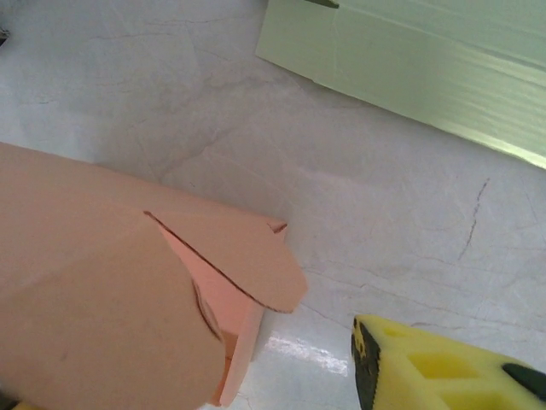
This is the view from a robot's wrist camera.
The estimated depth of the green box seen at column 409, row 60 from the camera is 16.2 cm.
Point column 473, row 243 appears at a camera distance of 17.8 cm.
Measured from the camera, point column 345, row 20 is 16.6 cm away.
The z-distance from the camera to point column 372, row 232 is 19.3 cm.
